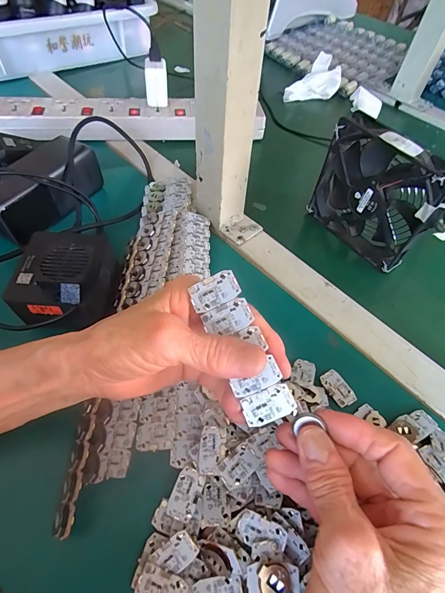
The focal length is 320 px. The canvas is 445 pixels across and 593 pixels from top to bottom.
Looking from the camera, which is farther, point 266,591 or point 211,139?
point 211,139

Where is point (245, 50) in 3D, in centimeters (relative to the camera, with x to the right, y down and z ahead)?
(1.7, -17.9, 23.6)

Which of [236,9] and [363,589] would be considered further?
[236,9]

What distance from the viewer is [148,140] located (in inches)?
18.45

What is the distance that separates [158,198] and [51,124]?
0.203 metres

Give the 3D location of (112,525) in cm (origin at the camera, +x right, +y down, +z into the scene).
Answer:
(-8.4, 17.5, 24.8)

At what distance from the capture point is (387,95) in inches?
22.74

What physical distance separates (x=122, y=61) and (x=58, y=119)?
0.995ft

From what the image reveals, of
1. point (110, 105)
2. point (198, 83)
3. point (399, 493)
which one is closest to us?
point (399, 493)

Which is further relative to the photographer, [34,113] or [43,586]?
[34,113]

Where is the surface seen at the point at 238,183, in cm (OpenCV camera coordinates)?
(1.6, -11.6, 33.5)

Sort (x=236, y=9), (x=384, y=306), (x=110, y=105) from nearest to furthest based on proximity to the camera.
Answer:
(x=236, y=9) → (x=384, y=306) → (x=110, y=105)

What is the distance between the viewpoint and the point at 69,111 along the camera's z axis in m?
0.444

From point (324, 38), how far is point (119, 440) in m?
0.841

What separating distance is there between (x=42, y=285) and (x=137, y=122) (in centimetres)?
29.5

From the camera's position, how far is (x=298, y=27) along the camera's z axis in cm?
69.8

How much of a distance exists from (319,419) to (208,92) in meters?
0.253

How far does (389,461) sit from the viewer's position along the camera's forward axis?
0.161 m

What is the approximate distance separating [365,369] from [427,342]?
0.484 ft

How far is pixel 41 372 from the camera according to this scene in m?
0.192

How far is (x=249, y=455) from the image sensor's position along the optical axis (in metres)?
0.216

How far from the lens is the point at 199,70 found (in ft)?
0.837

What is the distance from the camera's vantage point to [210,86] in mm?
254
